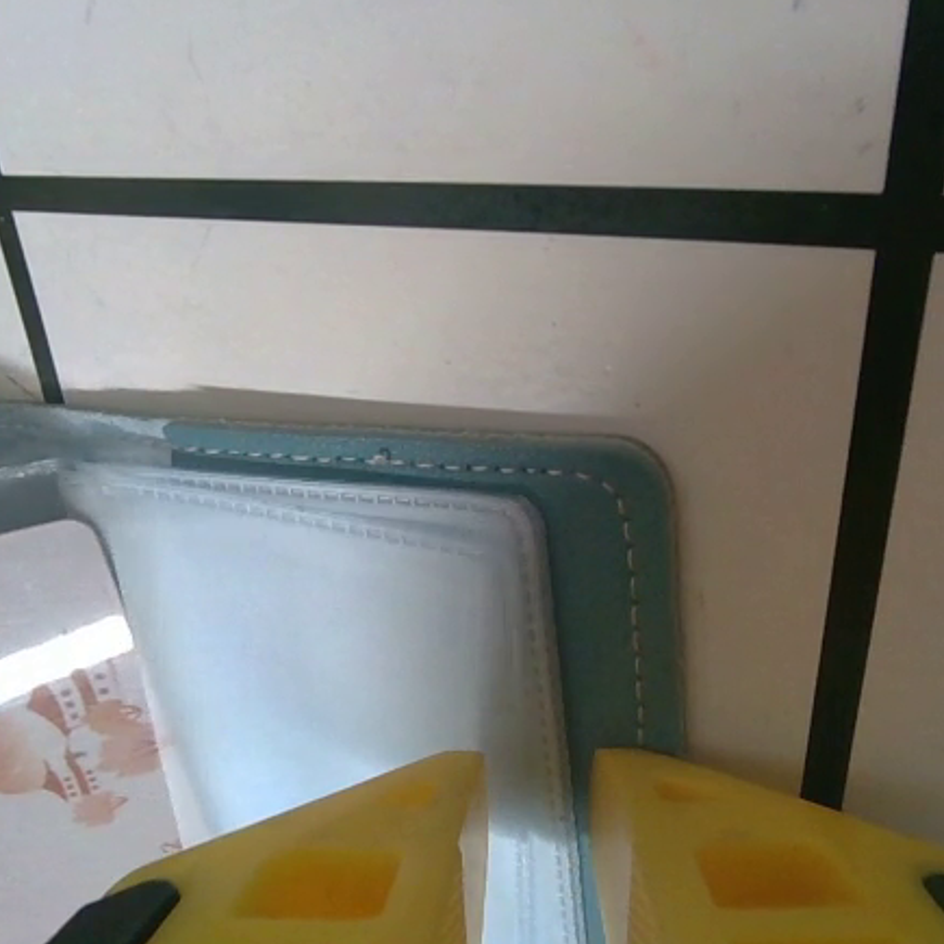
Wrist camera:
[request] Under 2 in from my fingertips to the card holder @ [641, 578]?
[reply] Yes
